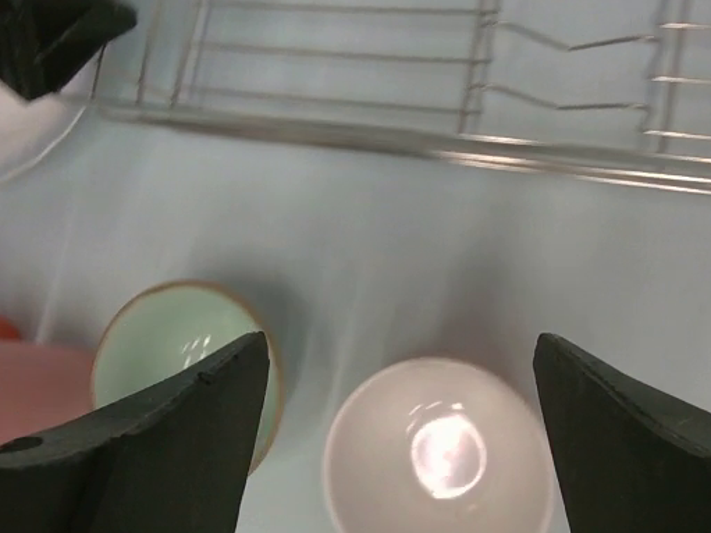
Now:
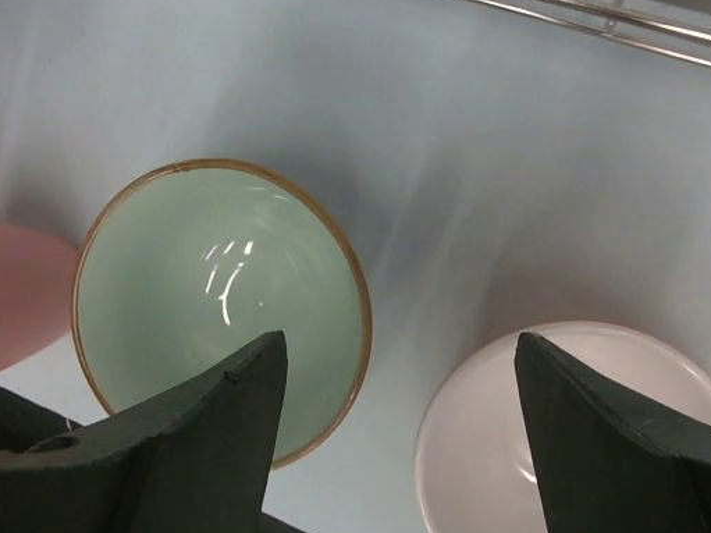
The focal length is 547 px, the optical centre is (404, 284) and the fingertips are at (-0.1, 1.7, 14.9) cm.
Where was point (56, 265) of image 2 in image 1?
[80, 368]
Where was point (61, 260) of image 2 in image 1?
[84, 365]
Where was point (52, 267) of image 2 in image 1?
[77, 370]
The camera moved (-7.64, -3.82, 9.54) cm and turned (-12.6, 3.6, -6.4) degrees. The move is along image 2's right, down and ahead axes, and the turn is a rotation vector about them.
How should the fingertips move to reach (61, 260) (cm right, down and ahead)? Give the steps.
Same point in image 1: (84, 365)
Lens distortion: small
Corrected for the turn = (84, 365) rotated by (12.6, -3.6, 6.4) degrees = (36, 206)
Shift in y = 206 − 260 = -54 px
Pixels from centre = 206 − 284 = -78 px
Depth = (focal length × move down − pixels from centre × move ahead) ÷ shift = (547 × (-3.82) − (-78) × 9.54) ÷ (-54) = (-2089.54 − (-744.12)) ÷ (-54) = -1345.42 ÷ (-54) = 24.9 cm
Right of the camera ≈ -15.8 cm
Down from the camera ≈ -1.1 cm
From the fingertips = (right, down, depth) − fingertips = (-15.8, -1.1, 24.9) − (-0.1, 1.7, 14.9) = (-15.7, -2.8, 10.0) cm
Between the fingers? no
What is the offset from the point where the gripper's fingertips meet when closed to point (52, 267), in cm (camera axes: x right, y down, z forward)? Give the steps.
Same point in image 1: (77, 370)
Lens distortion: small
Corrected for the turn = (77, 370) rotated by (12.6, -3.6, 6.4) degrees = (28, 210)
Shift in y = 210 − 267 = -57 px
Pixels from centre = 210 − 284 = -74 px
Depth = (focal length × move down − pixels from centre × move ahead) ÷ shift = (547 × (-3.82) − (-74) × 9.54) ÷ (-57) = (-2089.54 − (-705.96)) ÷ (-57) = -1383.58 ÷ (-57) = 24.3 cm
Right of the camera ≈ -15.9 cm
Down from the camera ≈ -0.8 cm
From the fingertips = (right, down, depth) − fingertips = (-15.9, -0.8, 24.3) − (-0.1, 1.7, 14.9) = (-15.8, -2.5, 9.4) cm
Between the fingers? no
